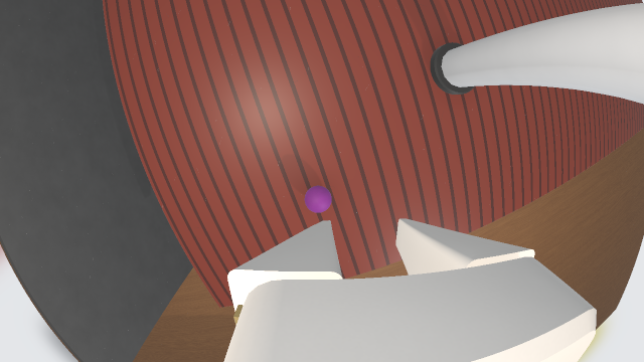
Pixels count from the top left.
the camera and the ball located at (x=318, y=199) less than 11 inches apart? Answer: no
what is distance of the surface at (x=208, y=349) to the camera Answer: about 64.4 inches
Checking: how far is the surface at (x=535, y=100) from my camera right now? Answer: about 15.3 inches
